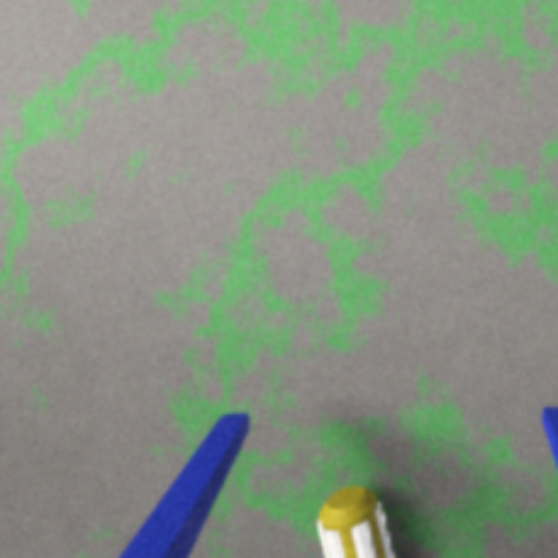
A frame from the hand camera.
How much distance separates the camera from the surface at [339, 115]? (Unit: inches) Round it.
6 in
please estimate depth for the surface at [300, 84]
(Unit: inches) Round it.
7 in
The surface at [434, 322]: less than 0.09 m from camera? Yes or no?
no
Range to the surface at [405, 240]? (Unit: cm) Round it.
16 cm
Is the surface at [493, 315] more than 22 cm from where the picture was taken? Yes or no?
no
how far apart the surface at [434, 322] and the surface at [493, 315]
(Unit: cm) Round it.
2 cm
